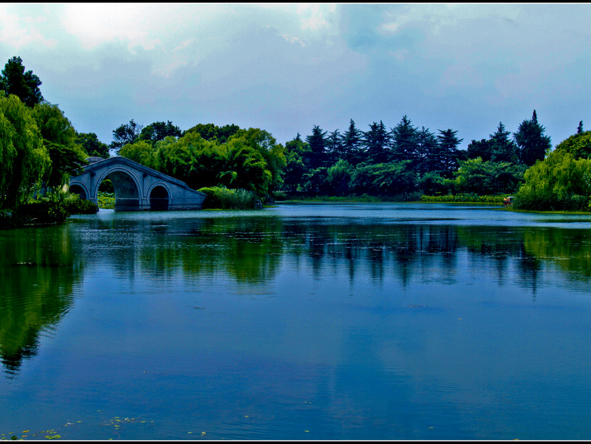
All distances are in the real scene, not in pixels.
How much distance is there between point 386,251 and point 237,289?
26.0 feet

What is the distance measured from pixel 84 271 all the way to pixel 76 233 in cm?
1302

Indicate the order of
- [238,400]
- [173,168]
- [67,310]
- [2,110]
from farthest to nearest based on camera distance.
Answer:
1. [173,168]
2. [2,110]
3. [67,310]
4. [238,400]

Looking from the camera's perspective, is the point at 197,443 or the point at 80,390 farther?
the point at 80,390

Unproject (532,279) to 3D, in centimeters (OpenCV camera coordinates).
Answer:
(456, 111, 1284)

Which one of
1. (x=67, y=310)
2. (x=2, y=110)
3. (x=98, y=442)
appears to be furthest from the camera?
(x=2, y=110)

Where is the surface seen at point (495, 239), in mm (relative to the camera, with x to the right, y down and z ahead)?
(7082, 603, 23562)

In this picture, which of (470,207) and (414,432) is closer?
(414,432)

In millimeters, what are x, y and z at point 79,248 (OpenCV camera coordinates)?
(-6451, 785, 19429)

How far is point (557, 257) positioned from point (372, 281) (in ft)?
22.6

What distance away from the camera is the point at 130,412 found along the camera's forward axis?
5313 mm

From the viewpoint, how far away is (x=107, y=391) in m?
5.81

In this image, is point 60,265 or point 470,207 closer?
point 60,265

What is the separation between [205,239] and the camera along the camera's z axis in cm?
2324

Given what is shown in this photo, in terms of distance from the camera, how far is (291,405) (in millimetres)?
5530

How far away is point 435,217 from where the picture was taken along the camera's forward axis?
41734 mm

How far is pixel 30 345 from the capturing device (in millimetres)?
7327

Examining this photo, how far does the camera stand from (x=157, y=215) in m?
46.8

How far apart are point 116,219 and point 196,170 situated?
25.9 meters

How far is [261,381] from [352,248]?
45.4ft

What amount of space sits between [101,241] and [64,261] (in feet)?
22.8

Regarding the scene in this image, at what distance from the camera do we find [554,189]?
4957 cm

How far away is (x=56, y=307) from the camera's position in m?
9.59
